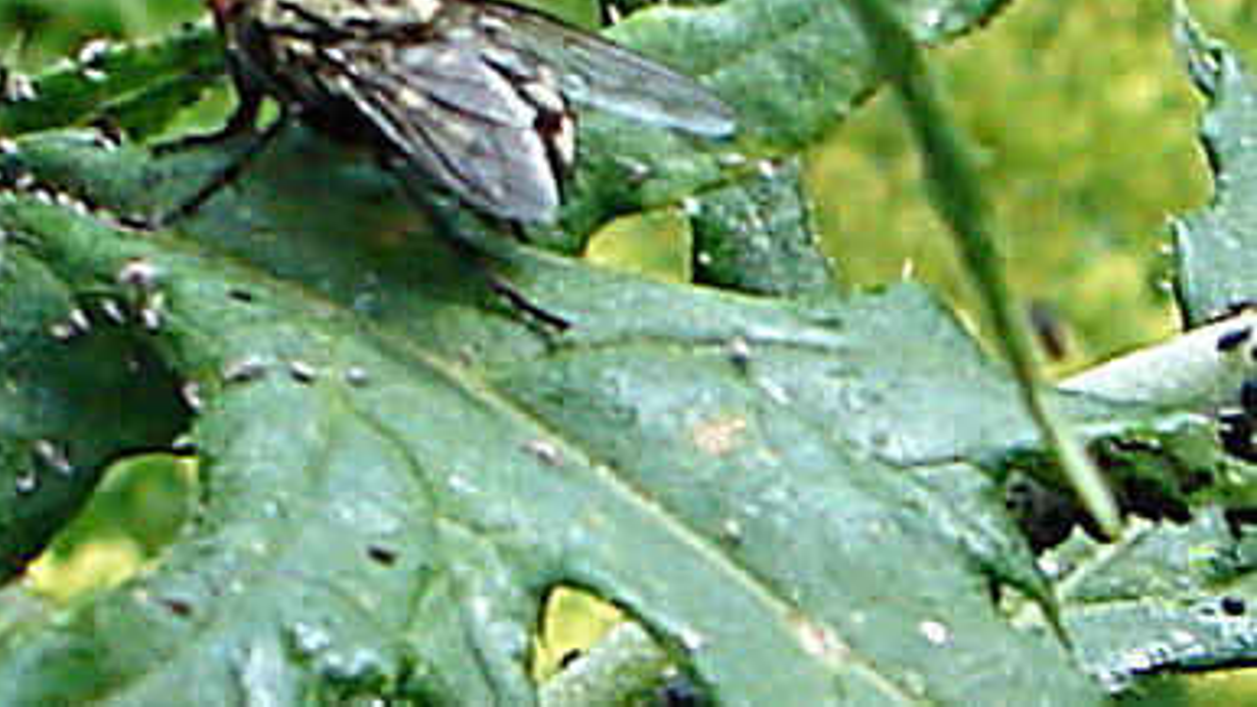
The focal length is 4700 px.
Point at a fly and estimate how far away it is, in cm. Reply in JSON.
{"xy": [434, 79], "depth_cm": 12.6}
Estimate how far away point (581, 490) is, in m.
0.113
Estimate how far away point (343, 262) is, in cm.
12.0
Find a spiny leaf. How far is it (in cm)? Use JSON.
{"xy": [822, 37], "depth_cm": 12.2}
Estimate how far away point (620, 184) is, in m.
0.123
